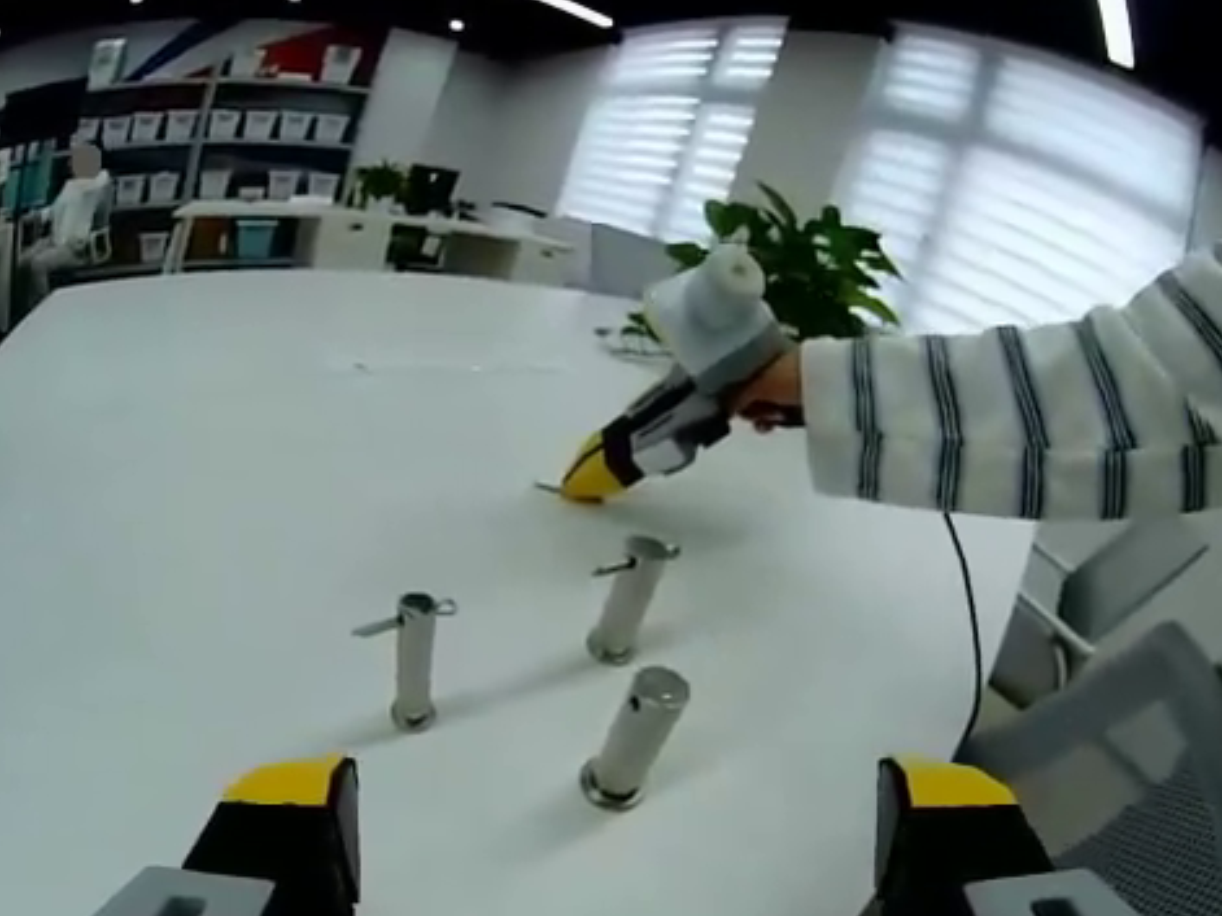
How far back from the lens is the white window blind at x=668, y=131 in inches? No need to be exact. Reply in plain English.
I'd estimate 118 in.
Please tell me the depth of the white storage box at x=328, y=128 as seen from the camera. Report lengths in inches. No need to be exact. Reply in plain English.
It's about 132 in away.
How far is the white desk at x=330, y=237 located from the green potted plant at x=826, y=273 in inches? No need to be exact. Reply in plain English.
Just about 99 in.
